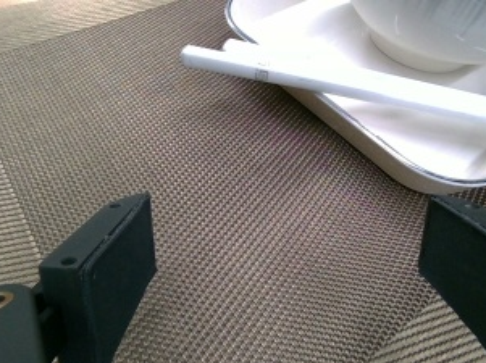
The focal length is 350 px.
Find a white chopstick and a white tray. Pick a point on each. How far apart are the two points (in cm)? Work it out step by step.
White chopstick: at (341, 79), depth ≈ 14.3 cm
White tray: at (446, 157), depth ≈ 15.7 cm
Offset across the image ≈ 5.9 cm
Depth offset = 15.7 - 14.3 = 1.4 cm
Total distance = sqrt(offset across the image^2 + depth offset^2) = sqrt(5.9^2 + 1.4^2) = 6.1 cm
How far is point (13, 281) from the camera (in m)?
0.112
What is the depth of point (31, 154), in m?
0.140
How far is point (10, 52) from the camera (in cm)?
17.2
